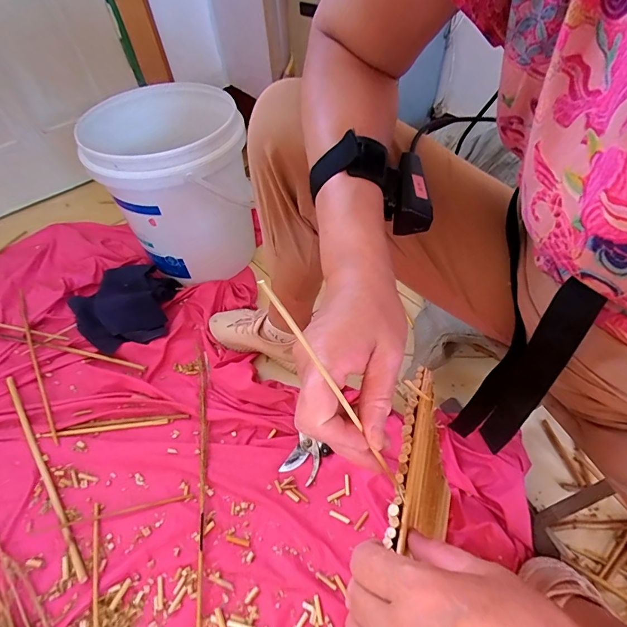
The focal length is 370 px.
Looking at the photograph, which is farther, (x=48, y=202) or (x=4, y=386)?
(x=48, y=202)

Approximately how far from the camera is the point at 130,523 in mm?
560

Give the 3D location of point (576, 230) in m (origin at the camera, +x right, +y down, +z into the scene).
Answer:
(0.150, -0.047, 0.212)

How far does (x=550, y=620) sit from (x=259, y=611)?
45.9cm

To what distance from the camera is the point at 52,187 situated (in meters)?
1.015

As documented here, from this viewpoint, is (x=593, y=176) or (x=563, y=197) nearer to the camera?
(x=593, y=176)

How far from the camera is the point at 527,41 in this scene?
208 millimetres

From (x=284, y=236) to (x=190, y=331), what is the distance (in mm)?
391

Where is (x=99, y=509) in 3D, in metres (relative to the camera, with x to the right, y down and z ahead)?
(-0.329, 0.301, 0.572)

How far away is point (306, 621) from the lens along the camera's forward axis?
482 mm

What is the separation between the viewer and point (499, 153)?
77.9 centimetres

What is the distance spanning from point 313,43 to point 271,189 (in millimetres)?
143

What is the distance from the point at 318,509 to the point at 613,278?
500mm

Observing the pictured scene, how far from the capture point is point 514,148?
29.1 cm

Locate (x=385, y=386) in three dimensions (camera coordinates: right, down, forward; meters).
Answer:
(0.044, 0.044, 0.227)

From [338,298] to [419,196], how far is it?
133 mm

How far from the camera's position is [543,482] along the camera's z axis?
57.6 cm

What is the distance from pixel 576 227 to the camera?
8.34 inches

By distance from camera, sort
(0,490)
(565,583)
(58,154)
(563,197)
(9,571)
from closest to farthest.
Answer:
(563,197)
(565,583)
(9,571)
(0,490)
(58,154)

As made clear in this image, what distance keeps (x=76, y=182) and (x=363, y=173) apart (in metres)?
1.066

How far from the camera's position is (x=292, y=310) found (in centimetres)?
59.4

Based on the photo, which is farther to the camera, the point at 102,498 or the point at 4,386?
the point at 4,386

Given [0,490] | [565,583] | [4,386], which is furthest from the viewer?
[4,386]
